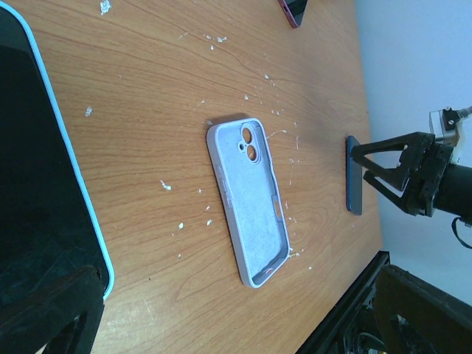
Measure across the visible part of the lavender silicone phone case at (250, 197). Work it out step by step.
Actual size ~ 15.2 cm
Edges: (232, 122), (270, 275)
Size in the image = sqrt((270 - 232)**2 + (275 - 122)**2) = 158 px
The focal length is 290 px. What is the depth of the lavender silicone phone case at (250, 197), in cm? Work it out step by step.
Depth = focal length * actual size / size in the image = 290 * 15.2 / 158 = 27.9 cm
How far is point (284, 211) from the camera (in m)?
0.34
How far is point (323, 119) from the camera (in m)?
0.46
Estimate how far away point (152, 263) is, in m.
0.19
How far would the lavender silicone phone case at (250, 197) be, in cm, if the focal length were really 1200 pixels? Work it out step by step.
Depth = focal length * actual size / size in the image = 1200 * 15.2 / 158 = 115.4 cm
